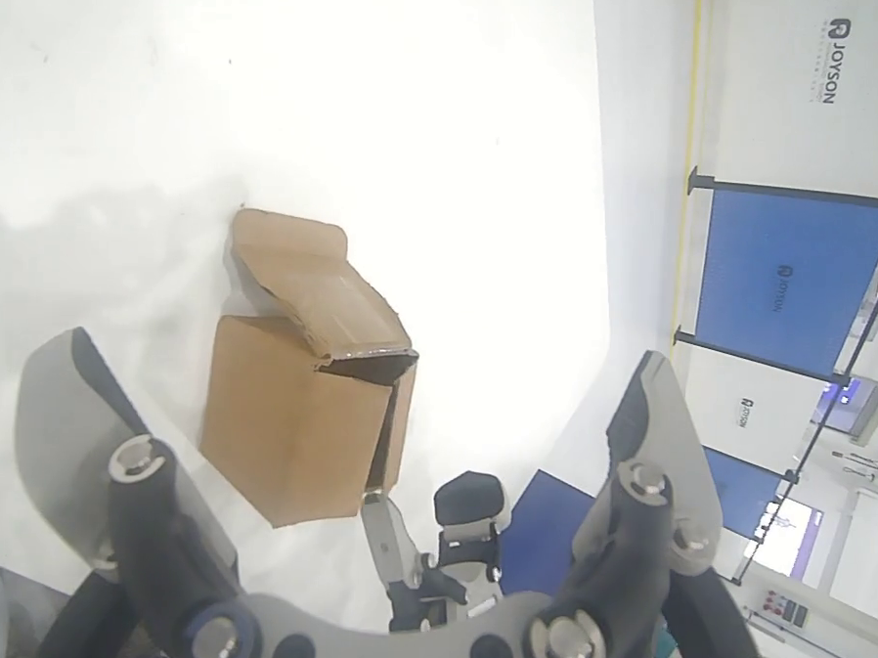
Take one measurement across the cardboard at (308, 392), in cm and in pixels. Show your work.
Physical size ≈ 16.9 cm
Opposite edges: (289, 523), (334, 226)
Apparent size = √((334 − 289)² + (523 − 226)²) = 300 px
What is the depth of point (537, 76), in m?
0.403
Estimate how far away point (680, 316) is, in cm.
356.1
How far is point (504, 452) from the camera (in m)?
0.583
